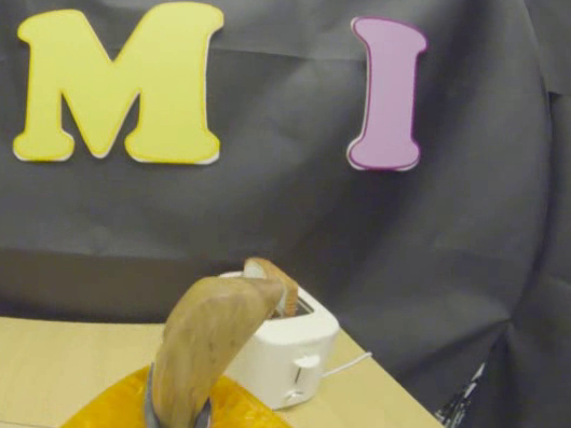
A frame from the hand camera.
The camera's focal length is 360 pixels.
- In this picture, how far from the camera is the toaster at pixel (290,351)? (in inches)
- Approximately 15.7 in.
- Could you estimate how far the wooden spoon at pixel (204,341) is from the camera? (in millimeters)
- 93 mm from the camera.
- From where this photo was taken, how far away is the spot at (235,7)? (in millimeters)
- I'd estimate 506 mm.
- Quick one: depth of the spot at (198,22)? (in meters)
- 0.497 m, roughly.
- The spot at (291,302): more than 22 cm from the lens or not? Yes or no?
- Yes
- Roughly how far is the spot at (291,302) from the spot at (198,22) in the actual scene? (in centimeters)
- The distance is about 51.3 cm.
